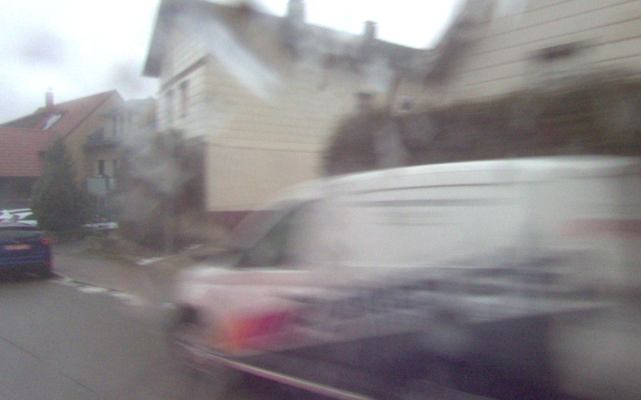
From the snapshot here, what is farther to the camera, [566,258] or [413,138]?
[413,138]

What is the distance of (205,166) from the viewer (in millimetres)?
15396

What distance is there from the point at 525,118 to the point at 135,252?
13.7 meters

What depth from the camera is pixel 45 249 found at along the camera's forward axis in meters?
13.1

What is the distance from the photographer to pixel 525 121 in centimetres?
582

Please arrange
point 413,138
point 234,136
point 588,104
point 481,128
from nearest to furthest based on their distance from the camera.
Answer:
point 588,104 < point 481,128 < point 413,138 < point 234,136

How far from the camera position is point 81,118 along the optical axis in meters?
42.1

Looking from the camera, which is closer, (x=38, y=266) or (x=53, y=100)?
(x=38, y=266)

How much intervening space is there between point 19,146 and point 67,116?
6342 mm

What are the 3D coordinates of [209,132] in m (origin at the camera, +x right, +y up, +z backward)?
(-3.42, 2.05, -15.59)

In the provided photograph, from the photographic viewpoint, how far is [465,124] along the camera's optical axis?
6.61 m

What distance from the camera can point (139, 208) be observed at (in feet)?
49.1

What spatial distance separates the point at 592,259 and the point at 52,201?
83.8 ft

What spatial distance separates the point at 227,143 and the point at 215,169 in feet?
3.09

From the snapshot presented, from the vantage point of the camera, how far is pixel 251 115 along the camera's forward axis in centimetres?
1627

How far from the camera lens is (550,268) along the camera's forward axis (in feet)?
7.47

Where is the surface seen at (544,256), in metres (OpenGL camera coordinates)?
(1.11, -0.27, -2.31)

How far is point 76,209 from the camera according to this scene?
24.0 m

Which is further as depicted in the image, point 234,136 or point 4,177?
point 4,177

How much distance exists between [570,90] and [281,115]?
12.1 m

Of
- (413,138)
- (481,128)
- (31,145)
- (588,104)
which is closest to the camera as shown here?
(588,104)

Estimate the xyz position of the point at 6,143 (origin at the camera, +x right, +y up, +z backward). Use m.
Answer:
(-23.47, 4.10, -39.03)

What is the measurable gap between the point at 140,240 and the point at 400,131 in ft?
34.1
